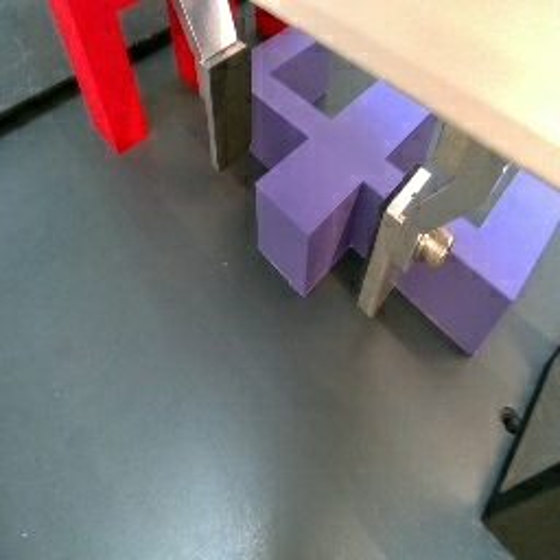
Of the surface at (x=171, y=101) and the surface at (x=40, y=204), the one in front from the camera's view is the surface at (x=40, y=204).
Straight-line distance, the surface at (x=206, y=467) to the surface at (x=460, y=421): 0.094 m.
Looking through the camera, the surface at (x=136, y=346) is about 0.140 m away.
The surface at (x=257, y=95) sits 0.169 m from the camera.
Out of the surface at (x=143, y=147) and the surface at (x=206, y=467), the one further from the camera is the surface at (x=143, y=147).
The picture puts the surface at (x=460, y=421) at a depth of 0.126 m.
